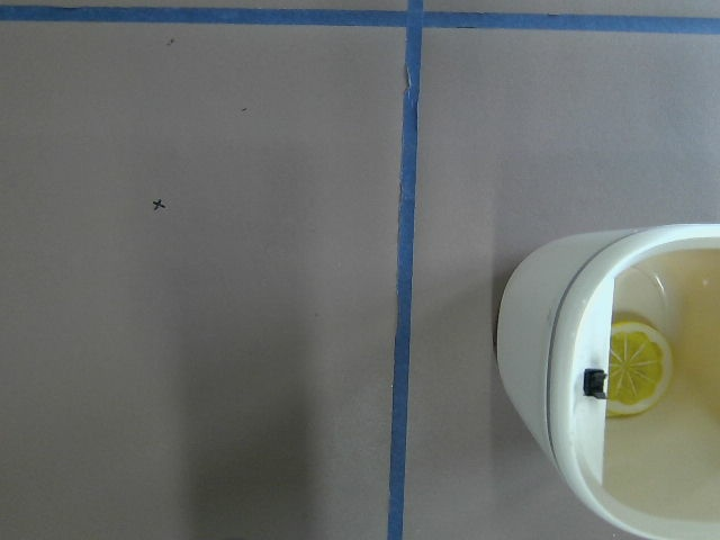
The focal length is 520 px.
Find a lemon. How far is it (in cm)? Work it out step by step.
Pixel: (641, 359)
Edge pixels: (638, 412), (643, 324)
Size in pixels = sqrt((643 - 638)^2 + (412 - 324)^2) = 88 px
True size: about 5.9 cm
Depth = focal length * true size / size in pixels = 520 * 5.9 / 88 = 34.9 cm
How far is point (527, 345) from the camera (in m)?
0.259
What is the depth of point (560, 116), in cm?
34.0
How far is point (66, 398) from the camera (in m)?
0.359
